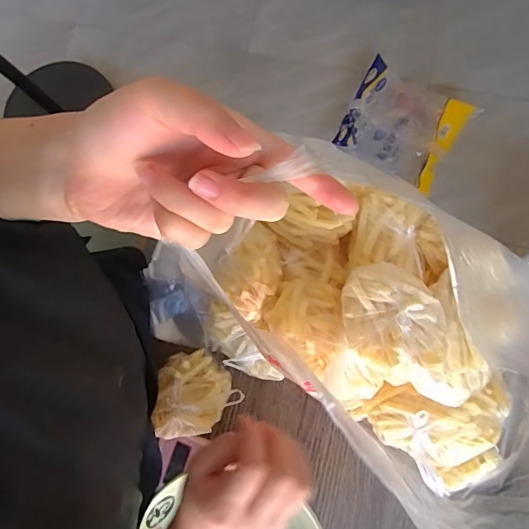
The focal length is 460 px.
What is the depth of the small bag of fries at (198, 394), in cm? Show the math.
Endpoints: (194, 350), (194, 437)
True size ≈ 10.9 cm
Size in the image = 437 - 350 = 87 px
Distance = focal length · true size / size in the image = 460 · 10.9 / 87 = 57.6 cm
